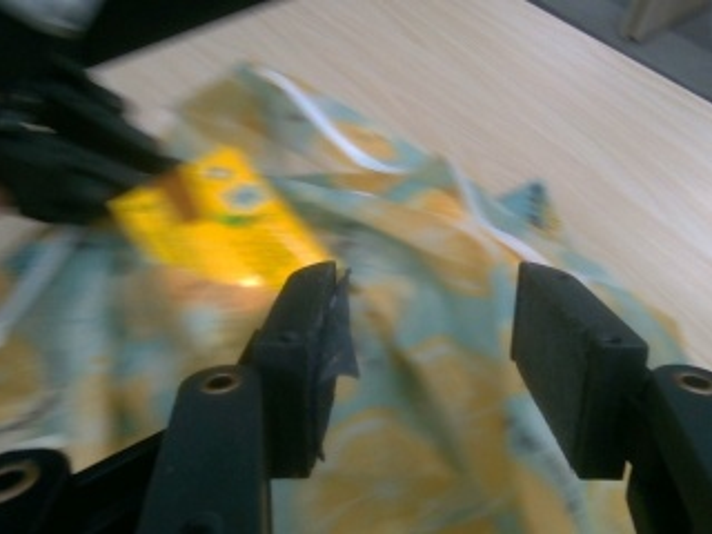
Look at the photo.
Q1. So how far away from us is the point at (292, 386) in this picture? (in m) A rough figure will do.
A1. Estimated at 0.07m.

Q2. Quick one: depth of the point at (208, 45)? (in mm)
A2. The camera is 388mm from the point at (208, 45).

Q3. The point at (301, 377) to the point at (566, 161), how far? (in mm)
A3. I get 276mm.

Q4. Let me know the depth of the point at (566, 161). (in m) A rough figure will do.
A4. Close to 0.30m.

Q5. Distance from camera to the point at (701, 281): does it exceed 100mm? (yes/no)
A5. Yes.

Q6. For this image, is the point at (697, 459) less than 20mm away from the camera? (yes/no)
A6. No.

